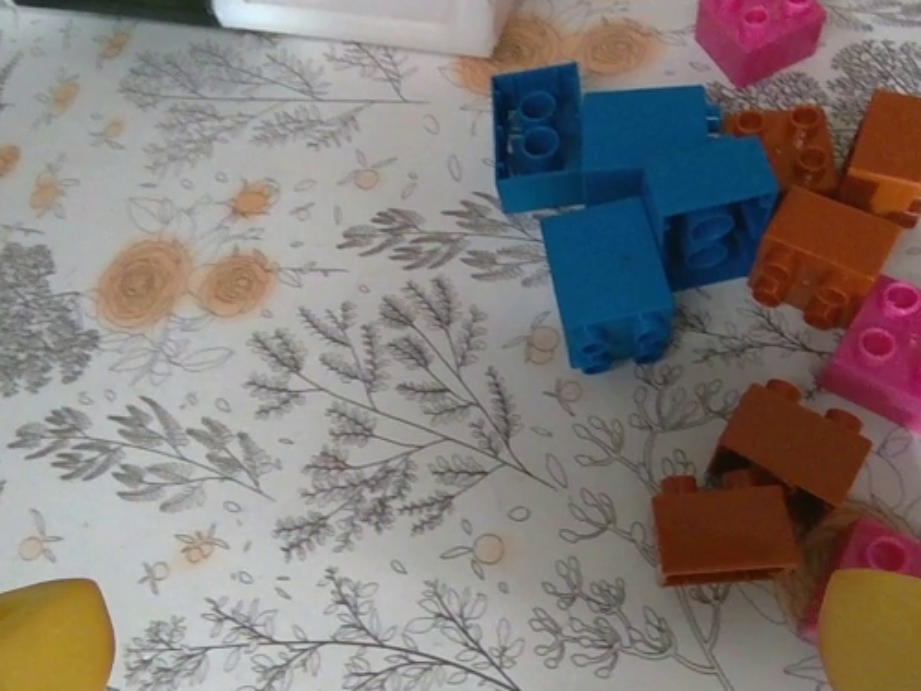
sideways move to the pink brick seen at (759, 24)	right: 10.3 centimetres
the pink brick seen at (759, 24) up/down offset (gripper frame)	up: 6.6 centimetres
